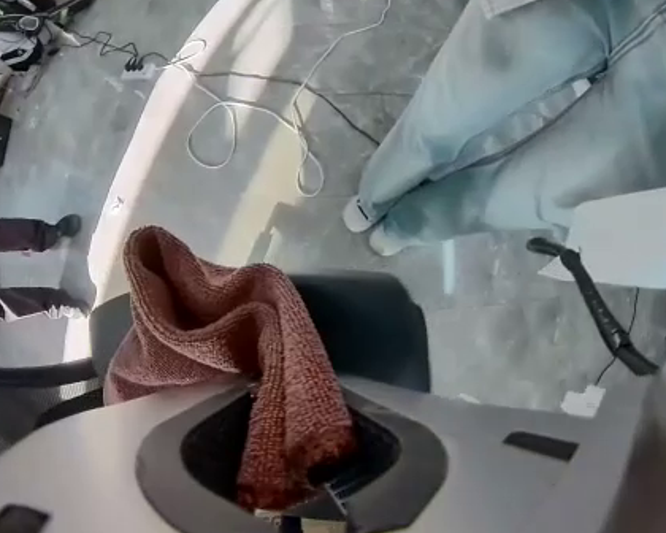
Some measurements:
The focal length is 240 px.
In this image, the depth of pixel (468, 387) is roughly 93.3 cm.
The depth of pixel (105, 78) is 69.6 cm.
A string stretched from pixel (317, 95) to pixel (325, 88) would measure 4.8 cm.
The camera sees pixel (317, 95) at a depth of 79.5 cm.
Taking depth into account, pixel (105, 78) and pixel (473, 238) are 194.9 cm apart.
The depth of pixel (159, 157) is 77.0 cm.
